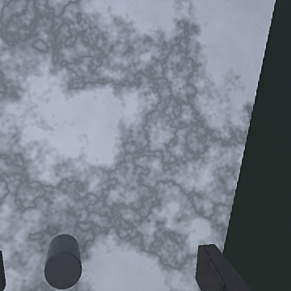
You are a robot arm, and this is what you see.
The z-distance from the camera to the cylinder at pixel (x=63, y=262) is 22.4 centimetres.
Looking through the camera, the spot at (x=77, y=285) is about 27.9 centimetres away.
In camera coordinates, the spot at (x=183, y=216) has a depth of 31.5 centimetres.
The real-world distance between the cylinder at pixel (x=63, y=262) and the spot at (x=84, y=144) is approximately 11.8 centimetres.
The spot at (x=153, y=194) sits 30.6 centimetres from the camera.
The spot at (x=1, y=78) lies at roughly 26.5 centimetres from the camera.
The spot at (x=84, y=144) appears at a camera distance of 28.6 centimetres.
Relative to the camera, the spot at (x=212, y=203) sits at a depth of 32.5 centimetres.
